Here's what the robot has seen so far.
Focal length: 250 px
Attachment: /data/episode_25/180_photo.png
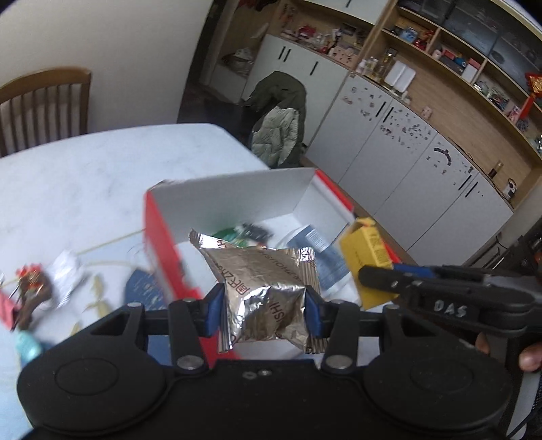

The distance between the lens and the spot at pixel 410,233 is 67in.
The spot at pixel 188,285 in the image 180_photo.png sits 8in from the camera.
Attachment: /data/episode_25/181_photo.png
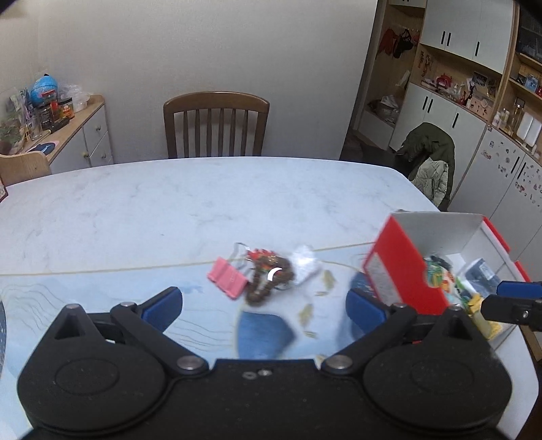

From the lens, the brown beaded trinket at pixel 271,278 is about 12in away.
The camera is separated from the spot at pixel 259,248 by 15in.
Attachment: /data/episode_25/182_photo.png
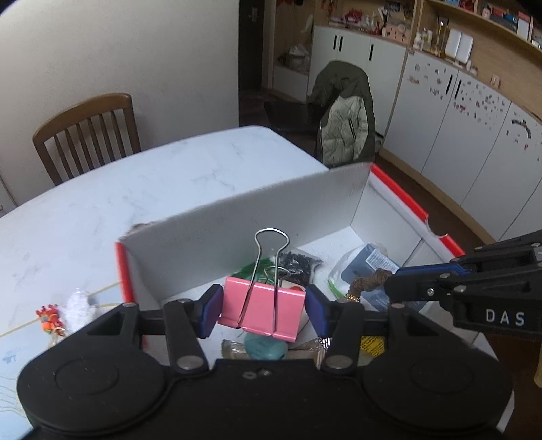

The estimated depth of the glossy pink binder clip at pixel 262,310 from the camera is 6in.
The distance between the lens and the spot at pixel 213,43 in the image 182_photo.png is 35in.
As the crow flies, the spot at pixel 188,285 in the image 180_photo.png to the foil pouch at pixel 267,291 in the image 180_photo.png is 4in.
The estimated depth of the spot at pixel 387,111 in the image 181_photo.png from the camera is 93in.
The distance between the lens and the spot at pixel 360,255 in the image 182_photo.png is 10in.
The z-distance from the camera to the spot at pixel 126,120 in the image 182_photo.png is 32in.
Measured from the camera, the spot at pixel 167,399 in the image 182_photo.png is 2in away.
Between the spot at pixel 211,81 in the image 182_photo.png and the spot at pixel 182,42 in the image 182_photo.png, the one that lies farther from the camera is the spot at pixel 211,81 in the image 182_photo.png.
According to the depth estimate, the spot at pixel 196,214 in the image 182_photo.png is 8in from the camera.
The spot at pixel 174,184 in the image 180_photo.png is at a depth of 10in.
